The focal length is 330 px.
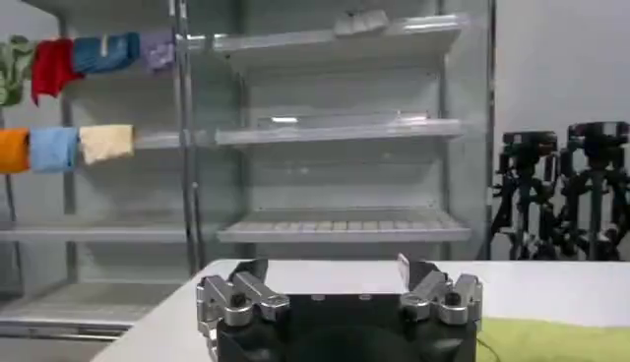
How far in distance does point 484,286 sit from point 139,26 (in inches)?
68.64

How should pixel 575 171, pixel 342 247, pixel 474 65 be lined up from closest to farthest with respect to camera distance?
pixel 474 65 < pixel 575 171 < pixel 342 247

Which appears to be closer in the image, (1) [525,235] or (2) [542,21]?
(1) [525,235]

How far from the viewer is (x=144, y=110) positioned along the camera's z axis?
161.1 cm

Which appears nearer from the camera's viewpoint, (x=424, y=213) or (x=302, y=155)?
(x=424, y=213)

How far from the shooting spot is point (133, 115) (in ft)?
5.319

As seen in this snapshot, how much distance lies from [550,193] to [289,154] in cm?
102.4

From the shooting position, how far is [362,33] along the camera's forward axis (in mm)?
1101

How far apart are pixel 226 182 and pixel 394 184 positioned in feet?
2.427

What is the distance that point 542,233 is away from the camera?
1.093 meters

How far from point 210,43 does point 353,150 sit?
732 millimetres

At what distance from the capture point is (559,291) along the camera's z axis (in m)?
0.516

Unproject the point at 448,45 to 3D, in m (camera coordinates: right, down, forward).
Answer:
(0.516, -0.543, 1.258)

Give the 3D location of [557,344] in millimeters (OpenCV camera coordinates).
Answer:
(267, 177, 356)

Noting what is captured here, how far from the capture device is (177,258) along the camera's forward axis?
158.9cm

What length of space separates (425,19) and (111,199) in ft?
5.394

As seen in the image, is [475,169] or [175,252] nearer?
[475,169]

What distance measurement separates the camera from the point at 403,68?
1.452 m

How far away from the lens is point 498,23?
1.564m

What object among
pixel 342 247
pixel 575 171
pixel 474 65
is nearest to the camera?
pixel 474 65

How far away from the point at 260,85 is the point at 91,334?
1.265 meters

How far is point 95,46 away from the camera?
1200 millimetres

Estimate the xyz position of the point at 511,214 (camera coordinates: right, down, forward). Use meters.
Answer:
(0.785, 0.120, 1.297)
